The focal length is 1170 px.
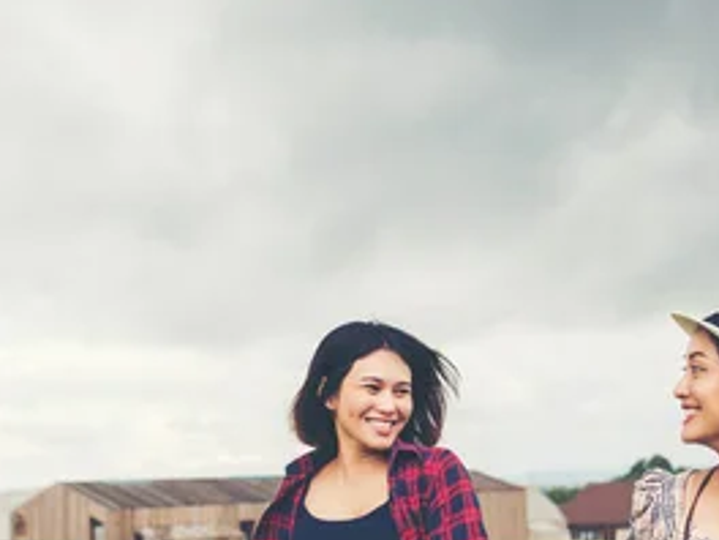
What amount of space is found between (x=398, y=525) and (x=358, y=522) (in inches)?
6.4

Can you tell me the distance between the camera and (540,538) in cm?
7882

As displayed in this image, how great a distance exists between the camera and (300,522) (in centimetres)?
410

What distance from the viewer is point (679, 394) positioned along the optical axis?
142 inches

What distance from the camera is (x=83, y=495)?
57236mm

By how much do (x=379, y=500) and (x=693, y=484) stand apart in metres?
1.03

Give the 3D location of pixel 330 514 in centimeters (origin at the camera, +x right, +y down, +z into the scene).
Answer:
(-10, 85, 401)

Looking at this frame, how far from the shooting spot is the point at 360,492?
399cm

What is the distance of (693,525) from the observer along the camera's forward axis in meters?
3.52

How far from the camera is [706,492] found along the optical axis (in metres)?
3.62

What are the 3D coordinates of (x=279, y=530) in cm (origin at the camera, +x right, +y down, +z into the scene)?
(-29, 95, 420)

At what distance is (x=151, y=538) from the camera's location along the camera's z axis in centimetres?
5662

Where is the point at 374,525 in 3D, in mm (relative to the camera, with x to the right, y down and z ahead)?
(49, 836, 3780)

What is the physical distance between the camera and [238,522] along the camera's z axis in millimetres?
58360
